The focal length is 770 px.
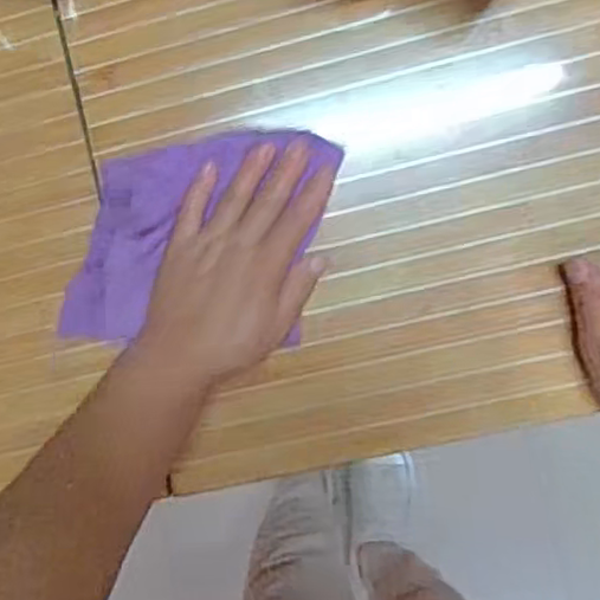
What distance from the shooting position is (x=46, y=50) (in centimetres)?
52.4

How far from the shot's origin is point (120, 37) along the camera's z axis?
520 millimetres

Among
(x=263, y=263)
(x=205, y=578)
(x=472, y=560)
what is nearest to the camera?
(x=263, y=263)

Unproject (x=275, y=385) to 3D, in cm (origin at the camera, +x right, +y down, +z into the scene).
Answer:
(-1.9, 5.5, 53.2)

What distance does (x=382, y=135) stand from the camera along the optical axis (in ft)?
1.684

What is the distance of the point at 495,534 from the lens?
3.986 feet

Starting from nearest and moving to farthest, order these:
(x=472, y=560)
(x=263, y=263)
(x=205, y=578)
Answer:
(x=263, y=263), (x=472, y=560), (x=205, y=578)

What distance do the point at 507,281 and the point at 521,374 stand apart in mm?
61

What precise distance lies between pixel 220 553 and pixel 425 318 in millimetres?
1016

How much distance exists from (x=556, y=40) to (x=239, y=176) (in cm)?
21.8

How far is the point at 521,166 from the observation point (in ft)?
1.702

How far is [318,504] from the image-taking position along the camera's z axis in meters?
1.189

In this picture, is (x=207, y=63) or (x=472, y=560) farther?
(x=472, y=560)

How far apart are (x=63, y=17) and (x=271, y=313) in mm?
255

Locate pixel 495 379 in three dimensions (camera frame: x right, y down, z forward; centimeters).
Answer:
(12.3, 4.8, 53.8)

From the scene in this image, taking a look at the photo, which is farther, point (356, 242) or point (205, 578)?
point (205, 578)

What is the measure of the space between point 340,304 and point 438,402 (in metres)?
0.091

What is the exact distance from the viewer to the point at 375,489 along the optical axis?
4.129ft

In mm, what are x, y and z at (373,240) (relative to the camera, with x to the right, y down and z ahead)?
(47, -41, 526)

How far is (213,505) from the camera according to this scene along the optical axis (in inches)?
56.40

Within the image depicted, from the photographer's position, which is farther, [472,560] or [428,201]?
[472,560]

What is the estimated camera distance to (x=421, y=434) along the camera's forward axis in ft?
1.796

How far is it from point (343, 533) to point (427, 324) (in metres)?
0.794
